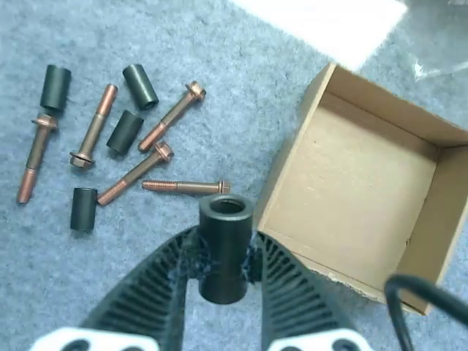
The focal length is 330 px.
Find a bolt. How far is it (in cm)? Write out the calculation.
Position in the image: (195, 93)
Edge pixels: (139, 143), (200, 86)
Size in pixels = √((200 − 139)² + (143 − 86)²) = 83 px
Actual size ≈ 7.1 cm
Depth = focal length × actual size ÷ size in pixels = 330 × 7.1 ÷ 83 = 28.2 cm
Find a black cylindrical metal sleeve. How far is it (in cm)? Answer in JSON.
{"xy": [224, 229], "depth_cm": 10.7}
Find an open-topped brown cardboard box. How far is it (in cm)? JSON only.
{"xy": [364, 194], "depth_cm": 30.7}
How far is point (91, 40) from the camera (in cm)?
28.4
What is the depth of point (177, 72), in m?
0.29
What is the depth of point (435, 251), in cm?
27.4
